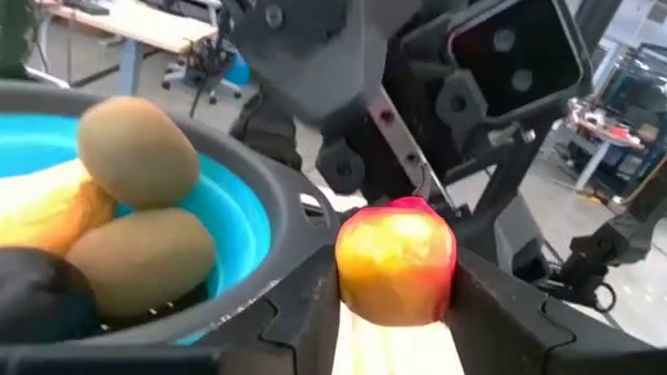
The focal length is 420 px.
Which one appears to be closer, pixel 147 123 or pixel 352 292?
pixel 352 292

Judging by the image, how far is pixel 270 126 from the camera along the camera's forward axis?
0.55 metres

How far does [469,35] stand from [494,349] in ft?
0.44

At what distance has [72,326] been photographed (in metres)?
0.16

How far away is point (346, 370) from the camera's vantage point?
0.43 meters

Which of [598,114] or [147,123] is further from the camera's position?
[598,114]

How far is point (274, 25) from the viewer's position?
0.14m

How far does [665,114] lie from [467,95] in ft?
18.99

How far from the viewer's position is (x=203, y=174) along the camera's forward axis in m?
0.26

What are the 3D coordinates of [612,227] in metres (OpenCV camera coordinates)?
(0.460, 0.067, 0.656)

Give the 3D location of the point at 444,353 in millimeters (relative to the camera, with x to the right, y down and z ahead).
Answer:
(136, 205, 501)

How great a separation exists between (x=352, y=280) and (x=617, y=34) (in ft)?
19.69

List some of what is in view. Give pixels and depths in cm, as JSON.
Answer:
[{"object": "small red-and-yellow toy fruit", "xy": [393, 262], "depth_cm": 8.4}, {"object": "blue bowl", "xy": [243, 235], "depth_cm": 23.2}]

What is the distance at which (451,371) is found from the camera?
0.48 meters

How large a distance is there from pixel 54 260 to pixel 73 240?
39 mm

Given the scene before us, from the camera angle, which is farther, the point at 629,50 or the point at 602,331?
the point at 629,50

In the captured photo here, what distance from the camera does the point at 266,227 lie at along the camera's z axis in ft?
0.71

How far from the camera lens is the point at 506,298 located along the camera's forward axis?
0.07m
